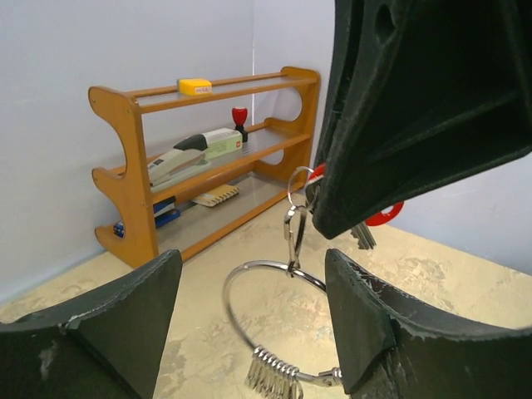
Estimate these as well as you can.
side offset from the fingertips to the small key at [361, 232] (centimetres): right by 4.9
jaw tips to the small key at [361, 232] forward along the gripper's axis (centimetres): 0.6
